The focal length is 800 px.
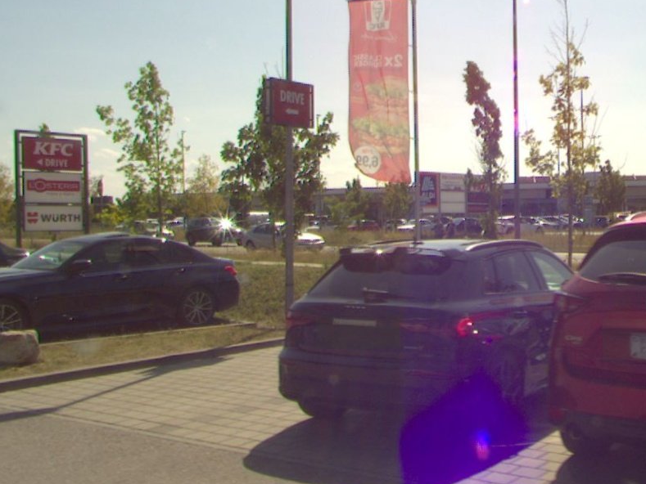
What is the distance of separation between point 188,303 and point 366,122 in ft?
20.5

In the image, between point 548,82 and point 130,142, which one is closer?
point 548,82

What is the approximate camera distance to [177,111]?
76.9ft

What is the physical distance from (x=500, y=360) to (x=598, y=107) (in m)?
9.79

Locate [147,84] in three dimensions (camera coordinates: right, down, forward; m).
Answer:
(-4.62, -4.14, 23.32)

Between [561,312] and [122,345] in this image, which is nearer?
[561,312]

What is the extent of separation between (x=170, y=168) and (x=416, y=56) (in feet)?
31.1

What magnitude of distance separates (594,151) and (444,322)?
985cm

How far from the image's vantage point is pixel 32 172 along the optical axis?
30.9m

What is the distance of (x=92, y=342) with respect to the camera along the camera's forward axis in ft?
37.2

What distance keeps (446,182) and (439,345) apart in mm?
52484

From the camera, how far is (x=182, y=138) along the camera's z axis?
23.4m

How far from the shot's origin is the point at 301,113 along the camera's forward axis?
12.8 meters

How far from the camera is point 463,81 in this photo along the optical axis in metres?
25.6

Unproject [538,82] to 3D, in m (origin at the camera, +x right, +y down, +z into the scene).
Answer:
(3.69, -2.67, 13.43)

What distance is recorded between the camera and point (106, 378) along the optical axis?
9043 mm

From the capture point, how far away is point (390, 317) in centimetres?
556

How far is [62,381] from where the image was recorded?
8876mm

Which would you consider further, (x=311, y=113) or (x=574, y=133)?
(x=574, y=133)

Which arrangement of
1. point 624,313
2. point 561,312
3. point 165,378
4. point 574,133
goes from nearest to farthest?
point 624,313 < point 561,312 < point 165,378 < point 574,133

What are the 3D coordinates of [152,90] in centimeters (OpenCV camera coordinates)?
(-445, -396, 2311)

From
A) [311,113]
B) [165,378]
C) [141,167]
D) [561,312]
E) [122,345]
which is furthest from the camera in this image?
[141,167]

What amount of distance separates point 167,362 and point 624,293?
261 inches
